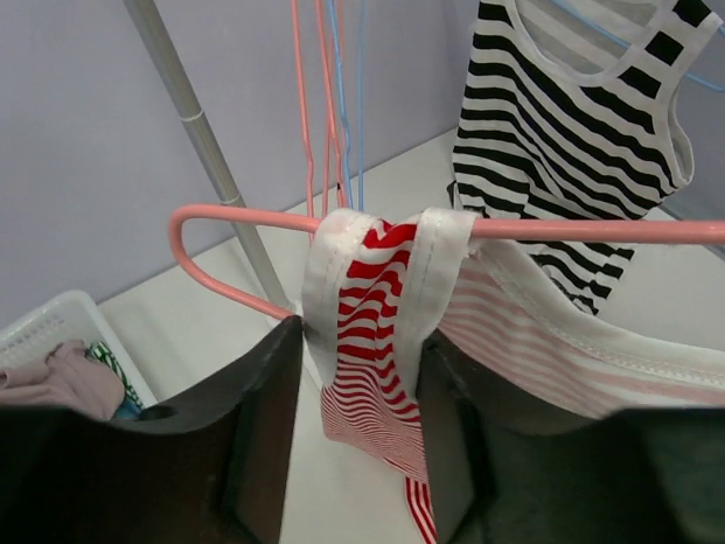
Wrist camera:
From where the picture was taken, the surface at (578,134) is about 55 centimeters away.
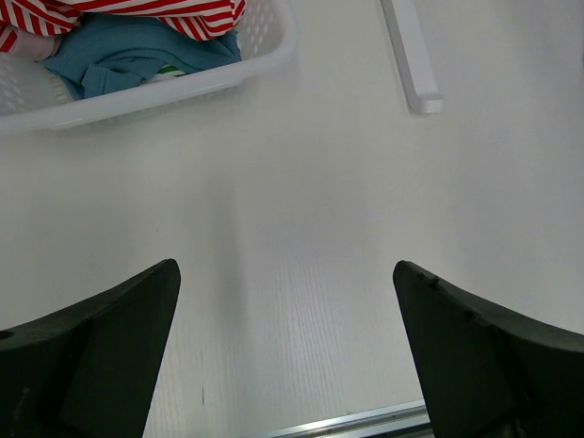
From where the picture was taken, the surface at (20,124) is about 25 centimeters away.
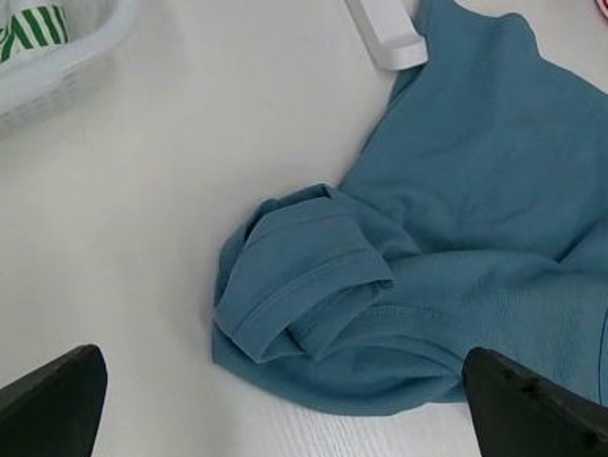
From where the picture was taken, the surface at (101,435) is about 35 centimeters away.
